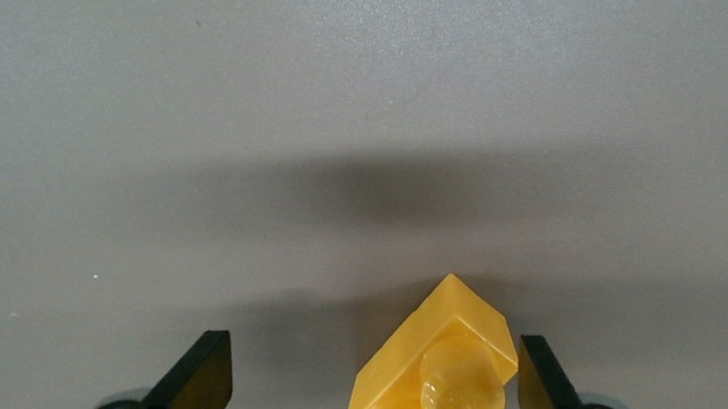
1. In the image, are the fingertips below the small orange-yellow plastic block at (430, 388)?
No.
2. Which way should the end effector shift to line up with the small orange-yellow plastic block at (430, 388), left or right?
Right.
